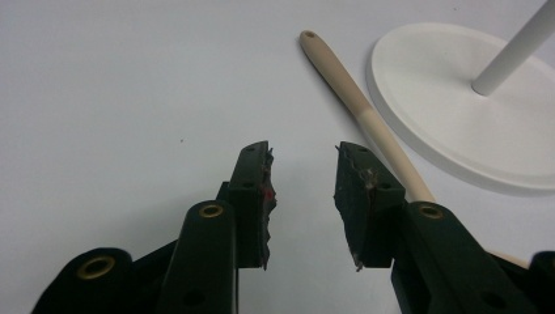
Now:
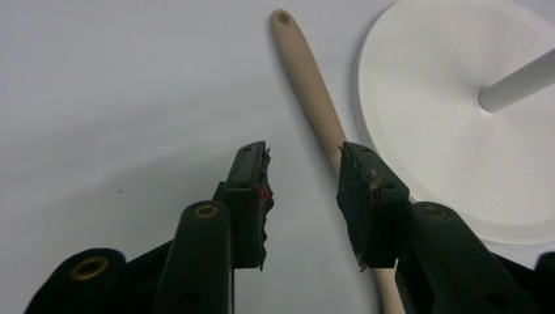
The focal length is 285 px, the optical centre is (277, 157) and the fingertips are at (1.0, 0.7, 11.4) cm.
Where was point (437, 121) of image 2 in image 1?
[442, 100]
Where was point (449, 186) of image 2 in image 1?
[464, 149]
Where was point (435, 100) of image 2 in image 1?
[436, 86]
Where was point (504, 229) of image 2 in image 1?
[516, 176]
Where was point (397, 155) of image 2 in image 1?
[416, 123]
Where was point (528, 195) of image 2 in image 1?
[533, 154]
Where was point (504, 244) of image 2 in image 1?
[517, 186]
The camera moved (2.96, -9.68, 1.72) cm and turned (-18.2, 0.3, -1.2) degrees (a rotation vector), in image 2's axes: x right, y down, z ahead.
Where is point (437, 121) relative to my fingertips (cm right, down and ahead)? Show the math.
Match in image 1: (442, 100)
Lens distortion: small
Without the rotation = (442, 100) rotated by (18.2, -0.3, 1.2) degrees = (463, 0)
Shift in y = 0 - 121 = -121 px
Pixels from centre = 0 - 157 = -157 px
Depth = (focal length * move down - pixels from centre * move ahead) / shift = (285 * (-9.68) - (-157) * 1.72) / (-121) = (-2758.8 - (-270.04)) / (-121) = -2488.76 / (-121) = 20.6 cm
Right of the camera = (x - centre x) * depth / focal length = (437 - 277) * 20.6 / 285 = 11.6 cm
Down from the camera = (y - centre y) * depth / focal length = (121 - 157) * 20.6 / 285 = -2.6 cm
From the fingertips = (right, down, depth) - fingertips = (11.6, -2.6, 20.6) - (1.0, 0.7, 11.4) = (10.6, -3.3, 9.2) cm
Between the fingers? no
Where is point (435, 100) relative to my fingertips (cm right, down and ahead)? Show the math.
Match in image 1: (436, 86)
Lens distortion: small
Without the rotation = (436, 86) rotated by (18.2, -0.3, 1.2) degrees = (459, -18)
Shift in y = -18 - 100 = -118 px
Pixels from centre = -18 - 157 = -175 px
Depth = (focal length * move down - pixels from centre * move ahead) / shift = (285 * (-9.68) - (-175) * 1.72) / (-118) = (-2758.8 - (-301)) / (-118) = -2457.8 / (-118) = 20.8 cm
Right of the camera = (x - centre x) * depth / focal length = (435 - 277) * 20.8 / 285 = 11.5 cm
Down from the camera = (y - centre y) * depth / focal length = (100 - 157) * 20.8 / 285 = -4.2 cm
From the fingertips = (right, down, depth) - fingertips = (11.5, -4.2, 20.8) - (1.0, 0.7, 11.4) = (10.5, -4.9, 9.4) cm
Between the fingers? no
